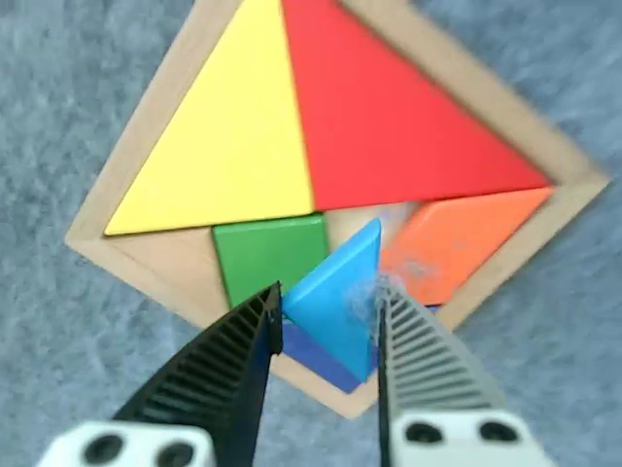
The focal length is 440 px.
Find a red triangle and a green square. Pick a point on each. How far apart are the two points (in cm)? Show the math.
Red triangle: pixel (390, 140), depth ~ 12.3 cm
Green square: pixel (262, 253), depth ~ 13.7 cm
Difference across the image ~ 4.9 cm
Depth difference = 13.7 - 12.3 = 1.4 cm
Total distance = sqrt(difference across the image**2 + depth difference**2) = sqrt(4.9**2 + 1.4**2) = 5.1 cm
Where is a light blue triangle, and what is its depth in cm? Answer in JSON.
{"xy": [318, 304], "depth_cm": 12.3}
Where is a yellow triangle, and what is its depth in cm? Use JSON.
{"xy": [227, 161], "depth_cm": 12.7}
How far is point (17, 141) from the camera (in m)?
0.14
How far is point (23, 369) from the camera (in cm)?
17.4
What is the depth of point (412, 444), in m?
0.07
